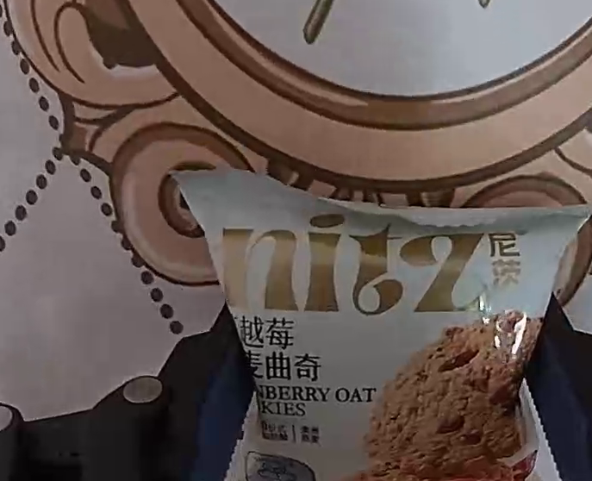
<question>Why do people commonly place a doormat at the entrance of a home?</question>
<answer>A doormat allows people to wipe dirt and moisture from their shoes before entering.</answer>
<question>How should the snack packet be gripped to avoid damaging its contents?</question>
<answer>It should be held gently with light, even pressure, as the cookies inside could crumble.</answer>
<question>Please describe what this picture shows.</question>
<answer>A pale packet of nitz oat cookies lies on a white surface printed with brown ornamental scrolls and dotted lines, with dark gripper parts visible at the bottom of the view.</answer>
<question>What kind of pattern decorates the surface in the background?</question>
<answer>It has brown, ornate scrollwork with curved bands and lines of dark dots on a pale ground.</answer>
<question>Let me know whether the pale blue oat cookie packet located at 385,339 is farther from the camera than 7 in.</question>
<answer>No.</answer>
